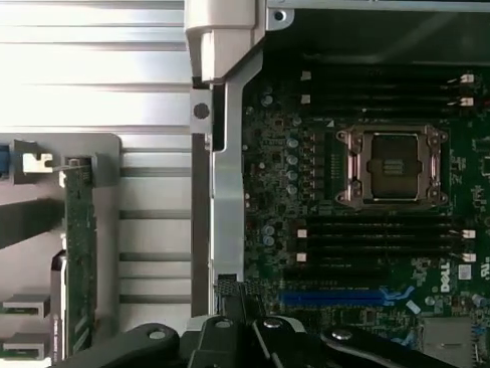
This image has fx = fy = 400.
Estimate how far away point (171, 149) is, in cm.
37.1
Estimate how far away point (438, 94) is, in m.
0.353
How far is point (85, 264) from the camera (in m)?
0.323
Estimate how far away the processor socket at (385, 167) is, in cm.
36.2
